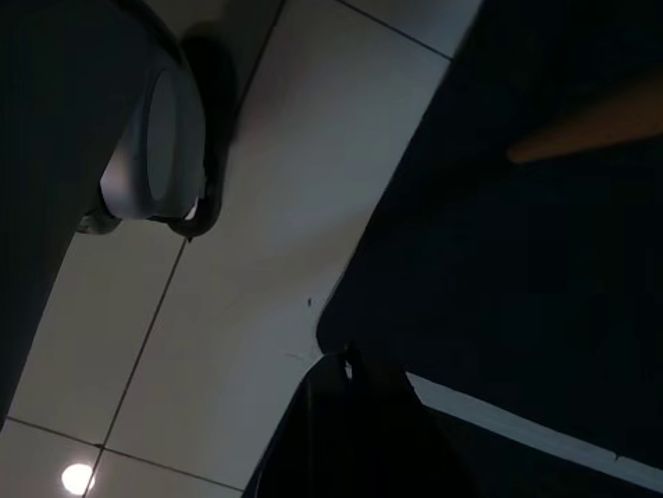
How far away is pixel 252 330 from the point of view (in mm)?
644

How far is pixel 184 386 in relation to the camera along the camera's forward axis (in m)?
0.66

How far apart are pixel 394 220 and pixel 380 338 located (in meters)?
0.14

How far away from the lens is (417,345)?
26.51 inches

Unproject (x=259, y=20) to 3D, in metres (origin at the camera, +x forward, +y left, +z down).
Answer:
(0.540, 0.071, -0.221)

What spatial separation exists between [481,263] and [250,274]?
26.3 cm

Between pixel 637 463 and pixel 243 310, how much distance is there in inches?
23.16

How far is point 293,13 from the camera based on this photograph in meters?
0.54

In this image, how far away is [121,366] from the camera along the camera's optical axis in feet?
2.10

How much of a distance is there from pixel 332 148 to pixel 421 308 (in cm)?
21.4

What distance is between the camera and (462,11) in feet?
1.85

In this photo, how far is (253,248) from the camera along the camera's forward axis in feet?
2.01

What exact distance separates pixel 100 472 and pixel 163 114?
1.958 ft

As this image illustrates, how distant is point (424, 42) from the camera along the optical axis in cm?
56.8

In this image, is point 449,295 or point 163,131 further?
point 449,295

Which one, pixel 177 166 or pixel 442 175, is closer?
pixel 177 166

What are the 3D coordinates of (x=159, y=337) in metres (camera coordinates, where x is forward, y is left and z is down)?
(0.635, 0.200, 0.101)

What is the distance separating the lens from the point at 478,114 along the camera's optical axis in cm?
59.7

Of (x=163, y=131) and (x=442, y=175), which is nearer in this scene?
(x=163, y=131)

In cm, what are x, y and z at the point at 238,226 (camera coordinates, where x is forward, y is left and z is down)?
(60.3, 10.2, -2.6)

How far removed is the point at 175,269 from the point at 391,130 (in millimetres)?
276
